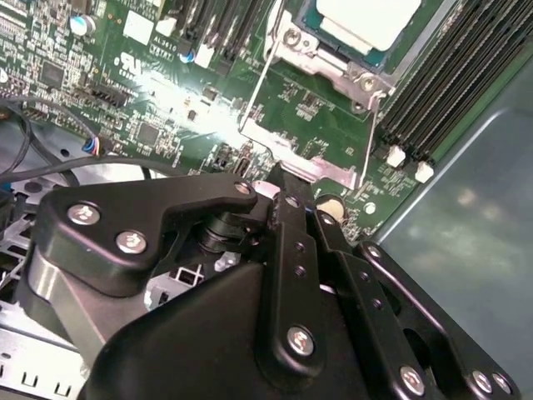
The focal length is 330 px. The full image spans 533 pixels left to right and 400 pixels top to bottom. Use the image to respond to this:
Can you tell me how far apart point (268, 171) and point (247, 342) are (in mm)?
150

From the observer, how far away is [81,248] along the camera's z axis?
0.07m

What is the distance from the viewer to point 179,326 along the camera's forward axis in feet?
0.21

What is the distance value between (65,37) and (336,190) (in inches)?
6.97

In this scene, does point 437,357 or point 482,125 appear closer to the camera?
point 437,357

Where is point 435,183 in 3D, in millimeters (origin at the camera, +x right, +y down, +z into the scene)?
(104, -8, 201)

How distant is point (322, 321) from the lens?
7.3cm

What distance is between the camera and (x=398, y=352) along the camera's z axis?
2.93 inches

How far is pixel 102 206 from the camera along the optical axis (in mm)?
77

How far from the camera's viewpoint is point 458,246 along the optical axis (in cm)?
17.7

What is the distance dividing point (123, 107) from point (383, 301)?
173mm

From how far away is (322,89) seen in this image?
183mm

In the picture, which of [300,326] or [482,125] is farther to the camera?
[482,125]

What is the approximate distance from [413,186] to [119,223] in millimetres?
188

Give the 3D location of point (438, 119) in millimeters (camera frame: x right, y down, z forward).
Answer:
(98, -44, 186)

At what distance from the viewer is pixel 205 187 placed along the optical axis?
0.351ft

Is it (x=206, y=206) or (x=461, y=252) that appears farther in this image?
(x=461, y=252)
